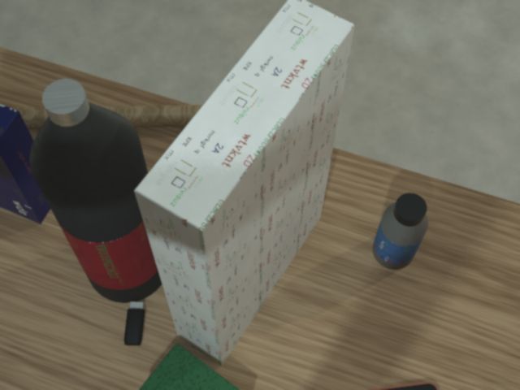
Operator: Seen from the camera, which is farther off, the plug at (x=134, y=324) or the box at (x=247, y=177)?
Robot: plug
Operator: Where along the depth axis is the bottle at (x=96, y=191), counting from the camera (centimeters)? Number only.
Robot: 58.5
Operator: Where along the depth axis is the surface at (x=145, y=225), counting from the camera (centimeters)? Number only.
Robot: 53.5
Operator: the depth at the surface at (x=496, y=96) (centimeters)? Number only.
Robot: 170.7
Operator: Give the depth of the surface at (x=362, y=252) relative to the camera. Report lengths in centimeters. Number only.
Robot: 82.3
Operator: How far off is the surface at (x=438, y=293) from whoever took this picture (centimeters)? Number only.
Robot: 80.2
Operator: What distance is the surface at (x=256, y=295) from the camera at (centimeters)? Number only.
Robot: 73.8
